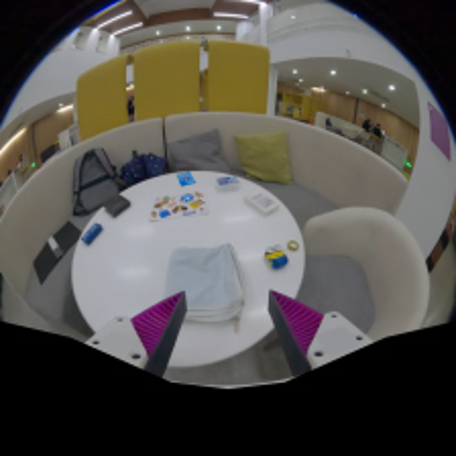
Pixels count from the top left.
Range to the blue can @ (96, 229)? 20.7 inches
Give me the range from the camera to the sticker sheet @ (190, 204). 25.8 inches
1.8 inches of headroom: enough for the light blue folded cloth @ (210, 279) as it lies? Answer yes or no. yes
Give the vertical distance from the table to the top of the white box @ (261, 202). 0.9 inches
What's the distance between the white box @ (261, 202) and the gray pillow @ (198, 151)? 32.5 inches
